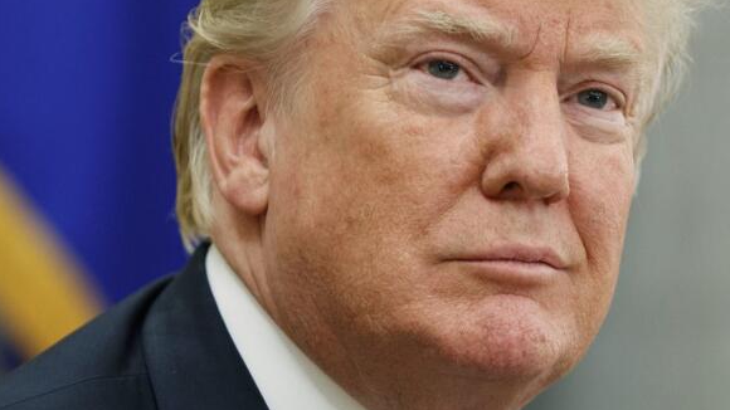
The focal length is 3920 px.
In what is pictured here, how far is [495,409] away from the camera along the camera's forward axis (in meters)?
3.20

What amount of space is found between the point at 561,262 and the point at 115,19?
12.3 feet

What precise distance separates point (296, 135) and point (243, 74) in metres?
0.17

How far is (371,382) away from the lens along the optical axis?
3144 millimetres

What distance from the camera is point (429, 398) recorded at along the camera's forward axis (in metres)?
3.14

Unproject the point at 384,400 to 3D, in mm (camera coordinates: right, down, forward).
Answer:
(16, 158, 3167)

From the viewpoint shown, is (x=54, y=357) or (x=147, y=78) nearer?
(x=54, y=357)

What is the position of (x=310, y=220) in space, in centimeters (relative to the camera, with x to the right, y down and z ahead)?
(-4, 1, 310)

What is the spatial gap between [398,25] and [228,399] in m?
0.33

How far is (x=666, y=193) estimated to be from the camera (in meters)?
7.92

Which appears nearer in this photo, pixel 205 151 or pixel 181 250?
pixel 205 151

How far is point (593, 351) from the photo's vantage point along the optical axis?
8.00m

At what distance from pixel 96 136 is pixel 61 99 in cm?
9

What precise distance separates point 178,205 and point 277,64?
42cm

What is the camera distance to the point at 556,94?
314 centimetres

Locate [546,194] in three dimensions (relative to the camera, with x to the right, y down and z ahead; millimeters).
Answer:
(143, -8, 3077)

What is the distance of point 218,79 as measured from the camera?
10.9 ft

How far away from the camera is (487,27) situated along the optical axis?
304cm

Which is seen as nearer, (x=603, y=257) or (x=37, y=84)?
(x=603, y=257)

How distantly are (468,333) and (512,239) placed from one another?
0.09m

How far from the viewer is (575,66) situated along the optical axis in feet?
10.3
